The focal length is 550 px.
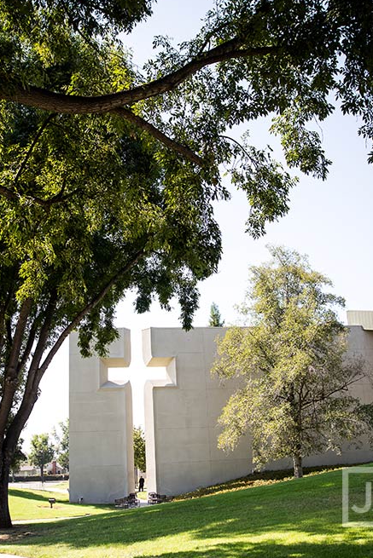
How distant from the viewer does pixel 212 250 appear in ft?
29.4

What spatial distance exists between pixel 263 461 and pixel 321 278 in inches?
334

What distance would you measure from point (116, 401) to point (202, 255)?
23.4 metres

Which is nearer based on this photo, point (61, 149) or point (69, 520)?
point (61, 149)

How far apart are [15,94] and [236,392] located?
26.2m

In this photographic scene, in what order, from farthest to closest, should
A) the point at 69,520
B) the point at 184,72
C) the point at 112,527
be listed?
1. the point at 69,520
2. the point at 112,527
3. the point at 184,72

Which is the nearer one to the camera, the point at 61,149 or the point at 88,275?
the point at 61,149

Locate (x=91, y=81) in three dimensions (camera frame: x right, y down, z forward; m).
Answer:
(-1.38, -2.87, 8.11)

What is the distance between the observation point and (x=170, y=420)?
29.5 metres

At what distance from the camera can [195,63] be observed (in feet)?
20.4

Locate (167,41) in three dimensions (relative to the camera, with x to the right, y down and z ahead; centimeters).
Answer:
(-27, -337, 797)

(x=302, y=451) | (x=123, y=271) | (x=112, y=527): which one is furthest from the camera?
(x=302, y=451)

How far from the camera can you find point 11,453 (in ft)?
52.9

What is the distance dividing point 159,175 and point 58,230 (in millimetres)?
3986

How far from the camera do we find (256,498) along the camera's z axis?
1454 centimetres

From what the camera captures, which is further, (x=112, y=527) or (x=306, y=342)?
(x=306, y=342)

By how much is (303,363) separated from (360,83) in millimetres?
16593

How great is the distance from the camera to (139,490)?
48116mm

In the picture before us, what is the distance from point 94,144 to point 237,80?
2.34 m

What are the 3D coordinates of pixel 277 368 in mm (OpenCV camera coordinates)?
(3872, 3808, 23194)

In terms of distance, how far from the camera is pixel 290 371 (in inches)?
876

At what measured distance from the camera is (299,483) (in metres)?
16.1

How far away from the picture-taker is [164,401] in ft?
97.6
